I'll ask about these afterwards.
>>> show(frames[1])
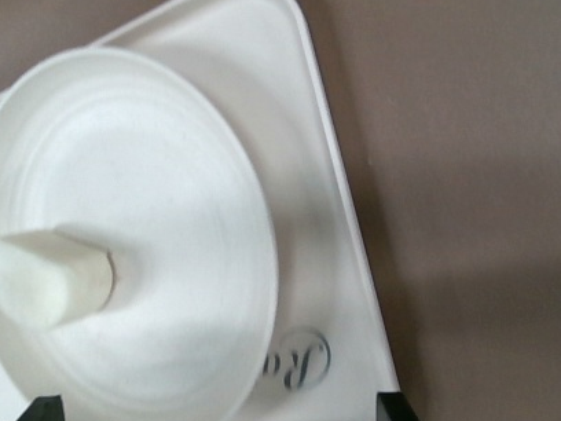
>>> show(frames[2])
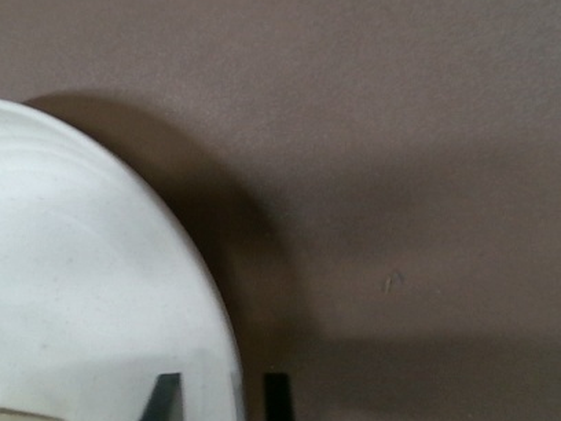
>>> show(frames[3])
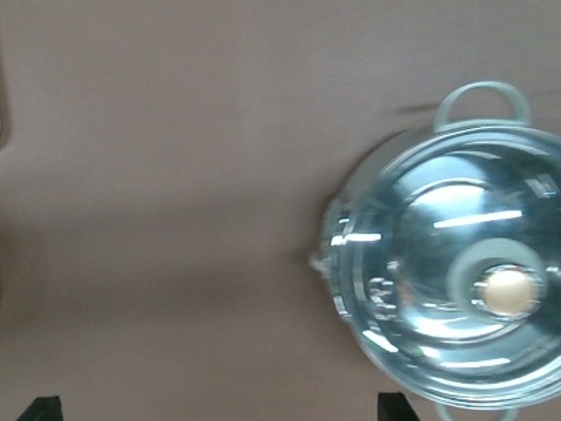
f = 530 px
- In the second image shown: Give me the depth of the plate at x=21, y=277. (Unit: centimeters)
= 20.8
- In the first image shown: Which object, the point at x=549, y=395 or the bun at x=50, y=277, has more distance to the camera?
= bun at x=50, y=277
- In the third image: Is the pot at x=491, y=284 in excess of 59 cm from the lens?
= no
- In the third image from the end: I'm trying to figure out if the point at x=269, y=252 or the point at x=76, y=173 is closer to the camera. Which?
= point at x=269, y=252
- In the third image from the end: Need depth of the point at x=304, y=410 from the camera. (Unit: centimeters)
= 24.0
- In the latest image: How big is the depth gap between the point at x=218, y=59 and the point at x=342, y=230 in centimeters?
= 8.8
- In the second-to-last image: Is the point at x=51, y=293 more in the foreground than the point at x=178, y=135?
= no
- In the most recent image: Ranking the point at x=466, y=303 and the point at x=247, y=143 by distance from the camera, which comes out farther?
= point at x=247, y=143
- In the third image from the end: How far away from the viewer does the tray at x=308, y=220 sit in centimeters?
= 23.2
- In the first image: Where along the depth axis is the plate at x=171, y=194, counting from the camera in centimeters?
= 26.2
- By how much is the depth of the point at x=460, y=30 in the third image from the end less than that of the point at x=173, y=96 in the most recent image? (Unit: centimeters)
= 37.0
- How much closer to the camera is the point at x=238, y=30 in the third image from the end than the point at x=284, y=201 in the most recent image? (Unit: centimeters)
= 34.5
